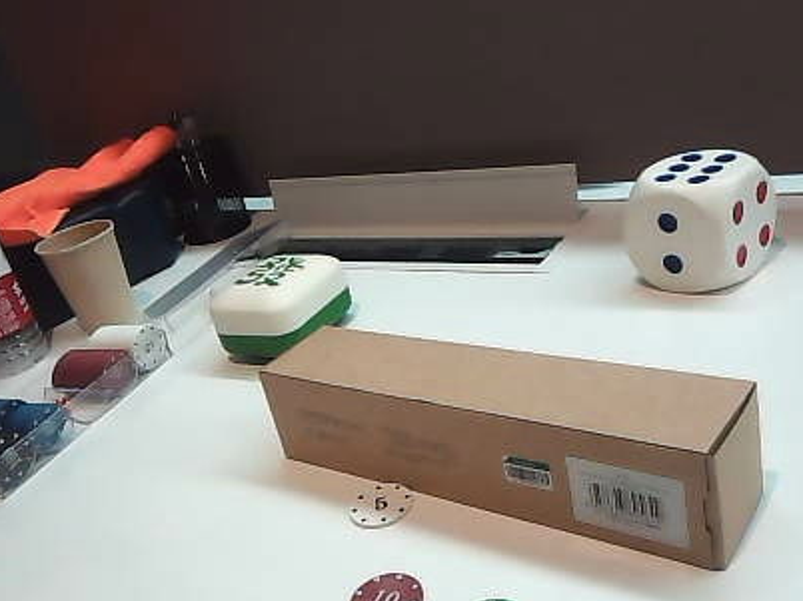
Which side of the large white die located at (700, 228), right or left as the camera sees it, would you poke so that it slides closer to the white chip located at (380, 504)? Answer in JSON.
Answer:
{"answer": "right"}
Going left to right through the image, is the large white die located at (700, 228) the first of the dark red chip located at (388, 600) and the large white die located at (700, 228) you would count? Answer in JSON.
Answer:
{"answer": "no"}
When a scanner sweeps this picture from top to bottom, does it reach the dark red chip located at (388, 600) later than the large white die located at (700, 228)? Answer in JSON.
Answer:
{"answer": "yes"}
